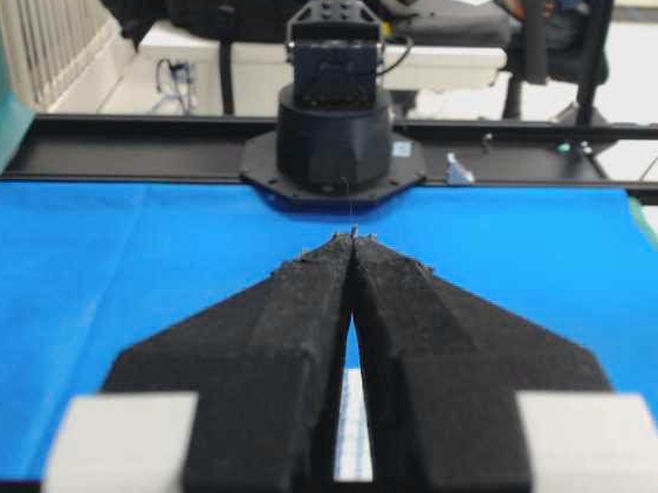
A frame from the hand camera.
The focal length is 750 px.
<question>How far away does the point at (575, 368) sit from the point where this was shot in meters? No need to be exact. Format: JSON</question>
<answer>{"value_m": 0.08}</answer>
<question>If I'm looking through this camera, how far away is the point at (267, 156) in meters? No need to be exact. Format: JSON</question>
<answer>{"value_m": 0.90}</answer>
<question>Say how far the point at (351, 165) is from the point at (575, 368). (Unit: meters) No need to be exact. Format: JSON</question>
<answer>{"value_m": 0.73}</answer>
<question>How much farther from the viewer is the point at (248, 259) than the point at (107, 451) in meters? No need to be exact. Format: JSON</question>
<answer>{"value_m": 0.66}</answer>
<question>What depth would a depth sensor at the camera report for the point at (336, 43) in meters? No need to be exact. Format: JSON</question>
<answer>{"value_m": 0.74}</answer>
